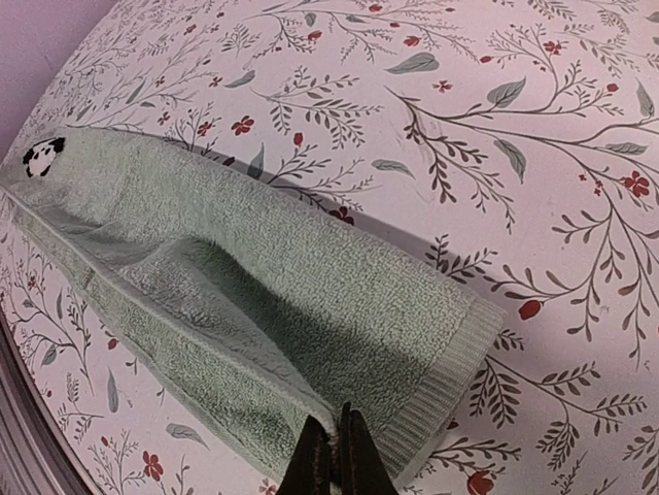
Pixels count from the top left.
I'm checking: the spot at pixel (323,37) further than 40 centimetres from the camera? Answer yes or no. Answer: No
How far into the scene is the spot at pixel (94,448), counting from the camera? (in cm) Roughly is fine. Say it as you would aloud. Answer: Eighteen centimetres
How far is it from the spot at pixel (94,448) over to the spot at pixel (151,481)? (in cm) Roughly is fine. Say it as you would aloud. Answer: Six centimetres
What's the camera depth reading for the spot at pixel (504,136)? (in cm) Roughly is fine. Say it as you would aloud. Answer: Sixteen centimetres
